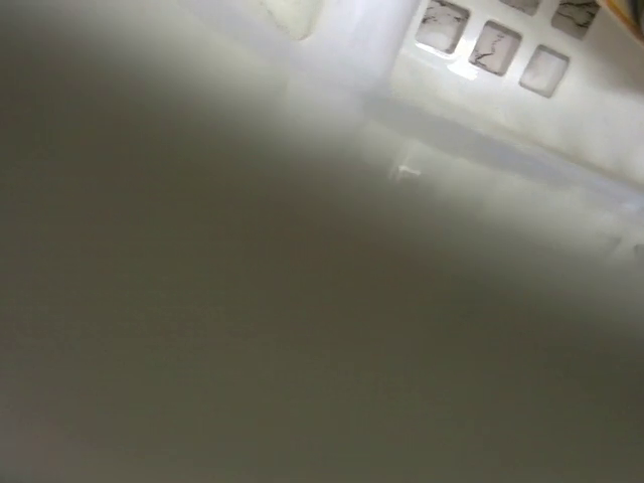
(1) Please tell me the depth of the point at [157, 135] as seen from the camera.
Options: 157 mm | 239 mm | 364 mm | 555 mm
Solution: 157 mm
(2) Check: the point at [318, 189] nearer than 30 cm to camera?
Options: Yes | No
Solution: Yes
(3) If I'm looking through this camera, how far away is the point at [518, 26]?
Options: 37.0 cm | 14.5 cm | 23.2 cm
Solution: 14.5 cm
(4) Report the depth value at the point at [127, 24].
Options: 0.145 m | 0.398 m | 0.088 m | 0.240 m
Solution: 0.145 m
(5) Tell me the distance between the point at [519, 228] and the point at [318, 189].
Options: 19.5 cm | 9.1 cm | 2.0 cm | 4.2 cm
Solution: 9.1 cm
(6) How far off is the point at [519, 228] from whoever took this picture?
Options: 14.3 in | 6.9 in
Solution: 6.9 in
